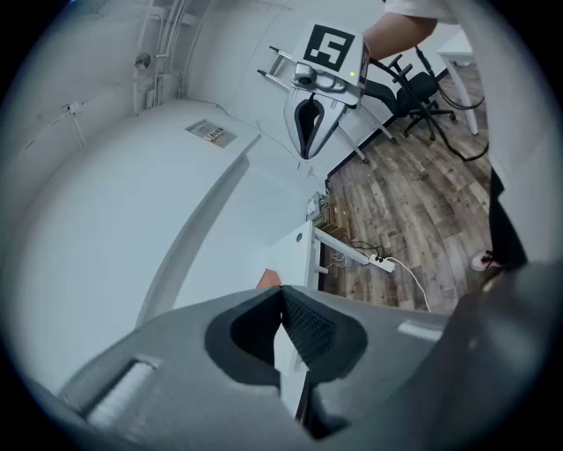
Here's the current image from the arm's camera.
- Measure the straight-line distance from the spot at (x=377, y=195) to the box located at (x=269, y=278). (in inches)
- 52.4 in.
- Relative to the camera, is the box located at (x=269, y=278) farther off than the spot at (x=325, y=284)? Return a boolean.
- False
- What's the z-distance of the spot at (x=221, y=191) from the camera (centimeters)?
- 116.5 cm.
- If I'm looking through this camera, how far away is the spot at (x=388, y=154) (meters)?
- 1.231 m.
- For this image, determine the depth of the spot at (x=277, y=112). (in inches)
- 59.6 in.
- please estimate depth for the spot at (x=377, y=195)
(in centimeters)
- 120.9 cm.
